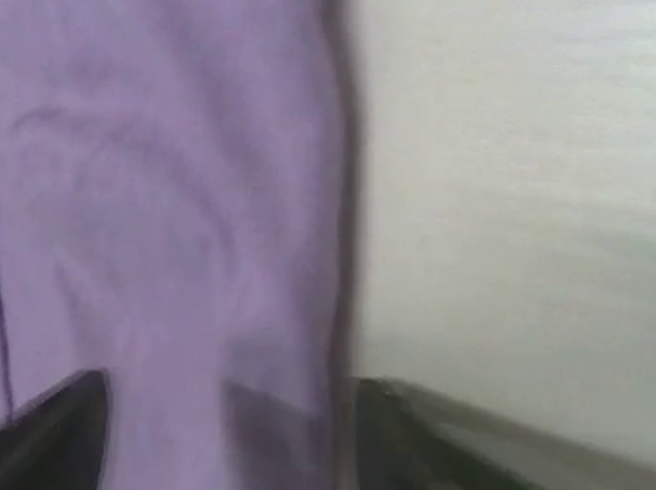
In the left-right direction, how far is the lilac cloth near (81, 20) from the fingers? Left: 3.9 centimetres
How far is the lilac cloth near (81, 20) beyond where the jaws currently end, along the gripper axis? About 9.3 centimetres
